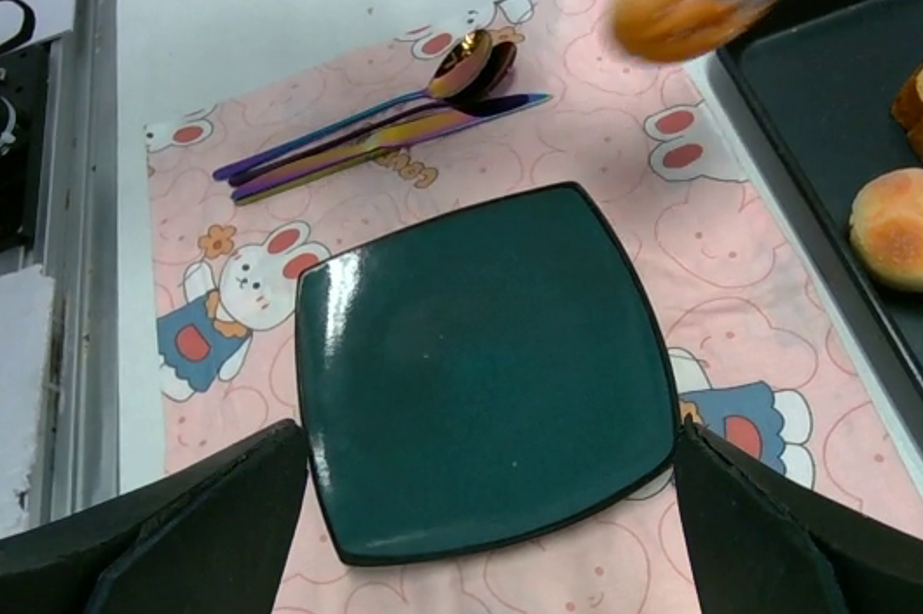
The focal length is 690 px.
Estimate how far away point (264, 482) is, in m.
0.123
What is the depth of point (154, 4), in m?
0.563
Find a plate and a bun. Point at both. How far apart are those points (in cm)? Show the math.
Plate: at (484, 370), depth ≈ 34.9 cm
Bun: at (667, 16), depth ≈ 27.5 cm
Gap in the image plane ≈ 16.4 cm
Depth gap = 34.9 - 27.5 = 7.4 cm
Total distance = sqrt(gap in the image plane^2 + depth gap^2) = sqrt(16.4^2 + 7.4^2) = 18.0 cm
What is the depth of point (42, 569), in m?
0.069
